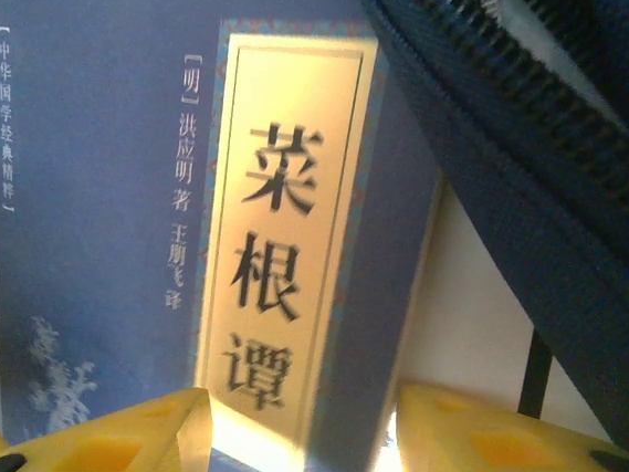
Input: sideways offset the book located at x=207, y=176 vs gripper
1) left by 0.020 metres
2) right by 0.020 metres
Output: 1)
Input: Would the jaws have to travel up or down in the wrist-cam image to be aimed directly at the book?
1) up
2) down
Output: 1)
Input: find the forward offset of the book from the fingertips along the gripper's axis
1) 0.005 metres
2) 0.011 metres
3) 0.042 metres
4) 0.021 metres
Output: 4)
